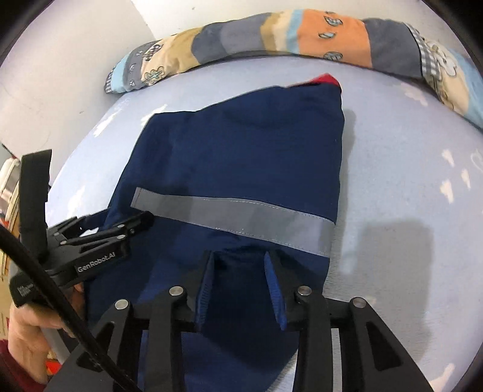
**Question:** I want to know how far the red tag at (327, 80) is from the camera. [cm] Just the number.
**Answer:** 15.5

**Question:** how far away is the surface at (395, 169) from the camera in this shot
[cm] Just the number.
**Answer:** 15.2

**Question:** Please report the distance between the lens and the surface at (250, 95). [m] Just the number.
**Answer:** 0.170

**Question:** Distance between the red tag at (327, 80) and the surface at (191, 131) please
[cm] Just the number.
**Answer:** 16.8

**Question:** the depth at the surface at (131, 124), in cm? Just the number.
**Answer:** 41.1

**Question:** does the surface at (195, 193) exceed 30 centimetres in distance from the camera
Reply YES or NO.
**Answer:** NO.

